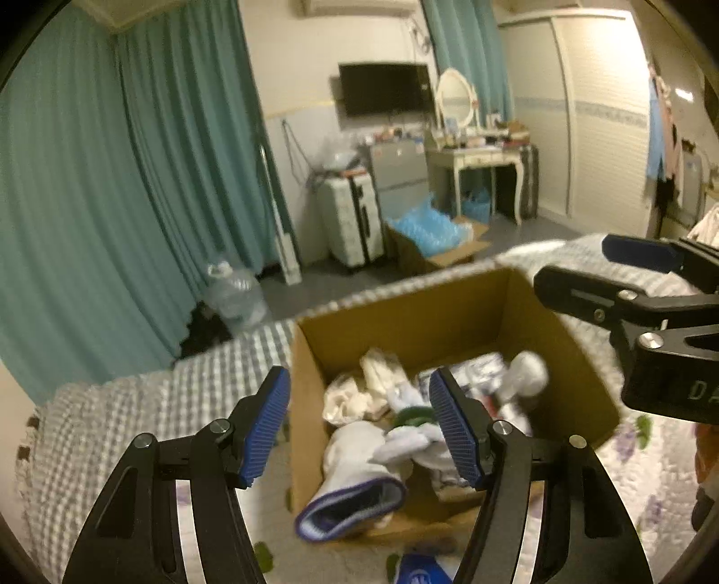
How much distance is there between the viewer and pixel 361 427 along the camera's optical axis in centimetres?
20.4

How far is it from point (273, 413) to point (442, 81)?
246.6 cm

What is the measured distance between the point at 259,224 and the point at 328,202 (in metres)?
0.588

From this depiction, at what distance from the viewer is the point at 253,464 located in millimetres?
72

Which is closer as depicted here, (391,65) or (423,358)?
(423,358)

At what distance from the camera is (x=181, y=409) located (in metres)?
0.296

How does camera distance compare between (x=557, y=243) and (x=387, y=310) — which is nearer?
(x=387, y=310)

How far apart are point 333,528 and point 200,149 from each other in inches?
81.58

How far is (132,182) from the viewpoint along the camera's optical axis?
1.165 metres

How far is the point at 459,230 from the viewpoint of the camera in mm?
1461

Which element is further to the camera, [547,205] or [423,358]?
[547,205]

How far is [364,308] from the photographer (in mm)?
246

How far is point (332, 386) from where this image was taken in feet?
0.859

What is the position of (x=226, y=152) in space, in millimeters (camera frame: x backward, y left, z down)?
(-1566, 905, -1040)

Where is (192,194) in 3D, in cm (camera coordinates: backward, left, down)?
(-158.5, 114.6, -75.5)

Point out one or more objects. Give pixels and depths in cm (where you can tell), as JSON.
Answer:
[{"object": "checked sheet", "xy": [135, 404], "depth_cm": 31.1}, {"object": "blue cuff", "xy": [355, 490], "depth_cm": 11.6}, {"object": "white fluffy roll", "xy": [526, 373], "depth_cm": 18.4}, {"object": "cream lace cloth", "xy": [360, 391]}, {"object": "blue packet", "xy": [418, 573]}, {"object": "open cardboard box", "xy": [454, 310], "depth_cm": 26.2}]

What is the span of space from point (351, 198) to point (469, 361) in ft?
4.896

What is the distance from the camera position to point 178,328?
144.7 cm
